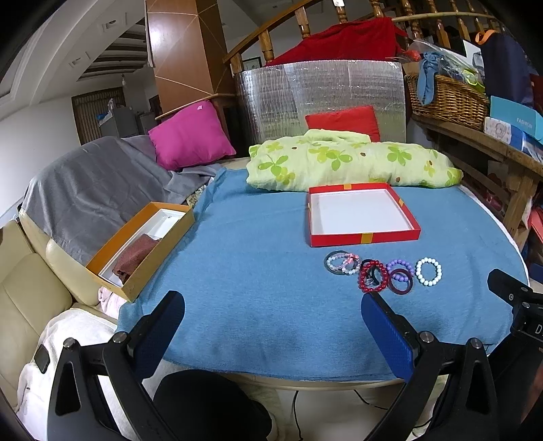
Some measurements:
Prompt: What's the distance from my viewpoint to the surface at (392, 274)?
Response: ~33.6 cm

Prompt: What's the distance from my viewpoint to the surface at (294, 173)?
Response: ~67.0 cm

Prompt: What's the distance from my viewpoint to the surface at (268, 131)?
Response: ~121.0 cm

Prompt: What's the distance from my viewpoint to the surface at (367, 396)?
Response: ~44.7 cm

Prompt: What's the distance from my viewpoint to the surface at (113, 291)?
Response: ~41.8 cm

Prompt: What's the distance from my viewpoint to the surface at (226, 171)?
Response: ~87.3 cm

